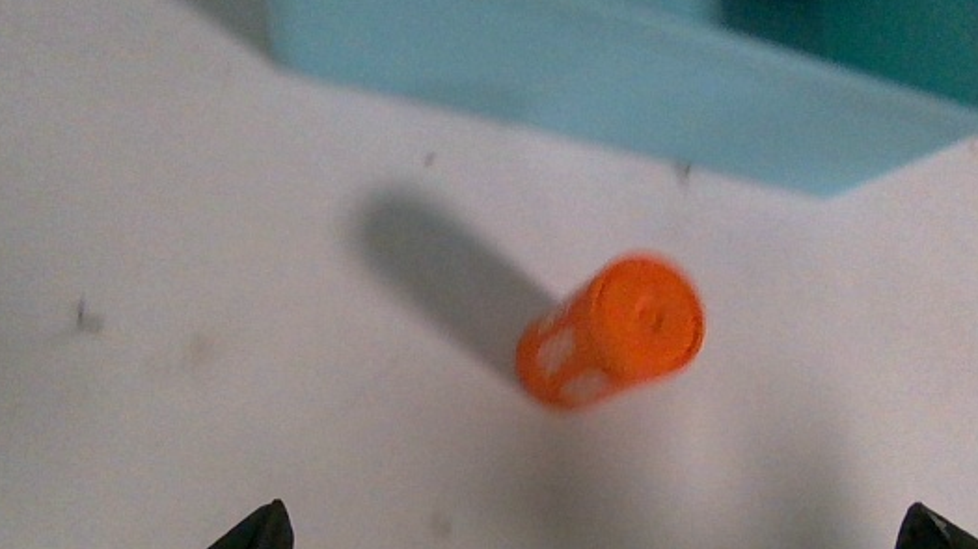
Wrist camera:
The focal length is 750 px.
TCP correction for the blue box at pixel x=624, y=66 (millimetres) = 36 to the right and 22 up
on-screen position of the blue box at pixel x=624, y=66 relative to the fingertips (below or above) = above
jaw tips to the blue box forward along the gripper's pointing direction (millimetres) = 233
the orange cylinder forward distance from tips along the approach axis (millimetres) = 142
